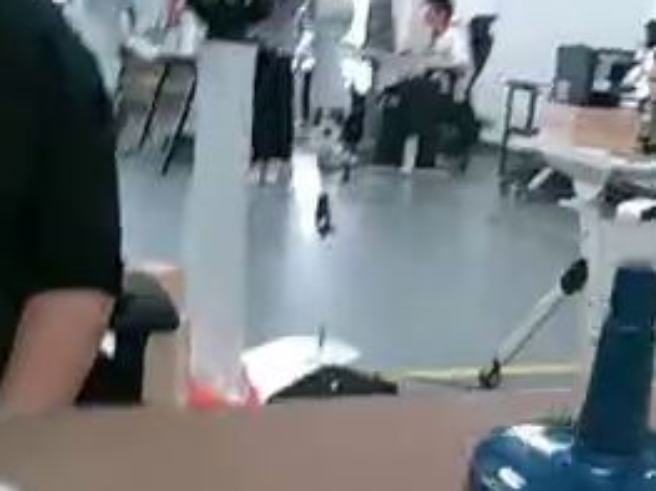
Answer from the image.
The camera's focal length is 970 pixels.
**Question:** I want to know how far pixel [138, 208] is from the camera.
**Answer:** 4.83 m

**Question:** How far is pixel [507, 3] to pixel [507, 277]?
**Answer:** 2.99 m

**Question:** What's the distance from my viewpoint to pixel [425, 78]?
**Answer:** 6.09 m

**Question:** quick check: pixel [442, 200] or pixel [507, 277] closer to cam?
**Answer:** Pixel [507, 277]

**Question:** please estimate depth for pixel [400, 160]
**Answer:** 6.16 m

